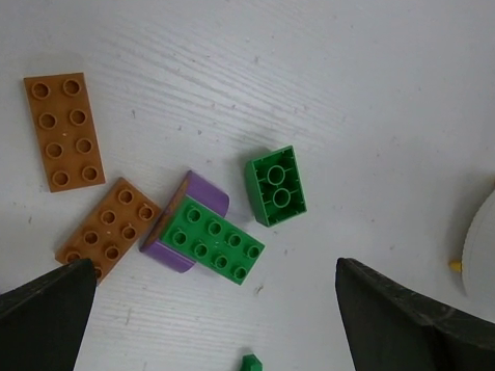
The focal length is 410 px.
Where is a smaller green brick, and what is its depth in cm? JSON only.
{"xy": [276, 185], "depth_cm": 27.4}
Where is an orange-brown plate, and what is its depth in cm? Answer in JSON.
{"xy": [109, 231], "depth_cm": 24.8}
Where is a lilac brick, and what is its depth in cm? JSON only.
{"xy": [205, 190], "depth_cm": 26.1}
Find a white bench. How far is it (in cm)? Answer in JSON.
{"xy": [360, 61], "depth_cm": 29.7}
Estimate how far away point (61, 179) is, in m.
0.233
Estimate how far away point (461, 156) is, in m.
0.356
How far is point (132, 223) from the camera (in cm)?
25.2
